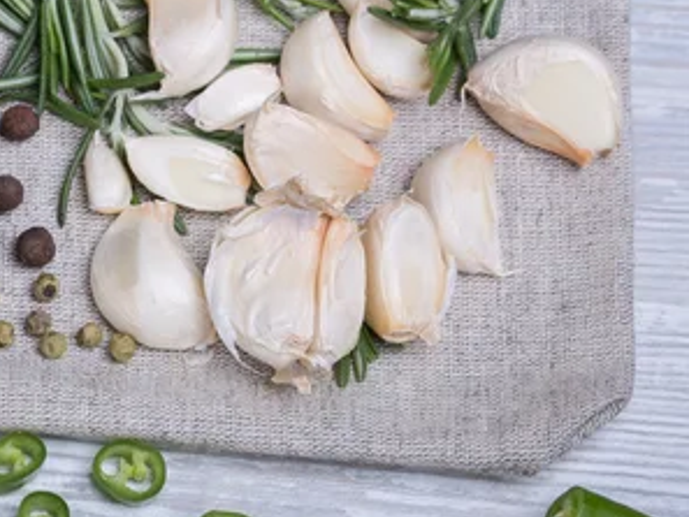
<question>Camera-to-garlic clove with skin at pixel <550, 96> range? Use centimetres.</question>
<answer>50.4 cm.</answer>
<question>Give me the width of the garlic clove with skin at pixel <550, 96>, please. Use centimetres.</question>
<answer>Maybe 2.2 cm.</answer>
